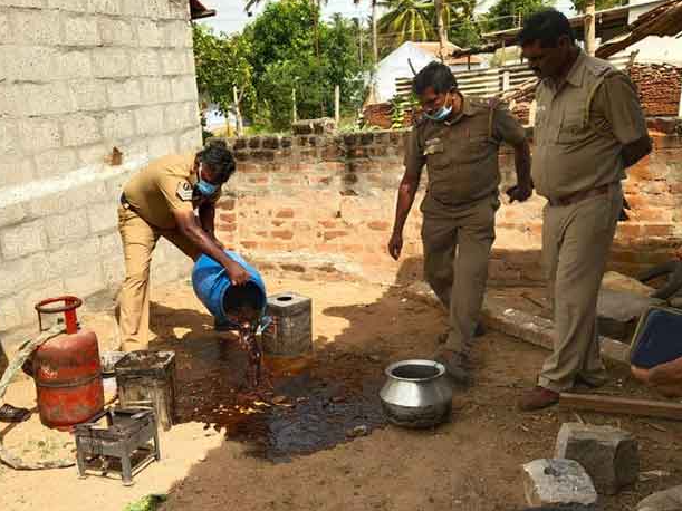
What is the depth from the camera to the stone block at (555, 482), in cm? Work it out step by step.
Edges: (523, 483), (593, 482)
Physical size across the line of sight ≈ 27.9 cm
Apparent size = √((593 − 523)² + (483 − 482)²) = 70 px
Focal length ≈ 660 px
Distance from the camera = focal length × physical size ÷ apparent size = 660 × 27.9 ÷ 70 = 263.1 cm
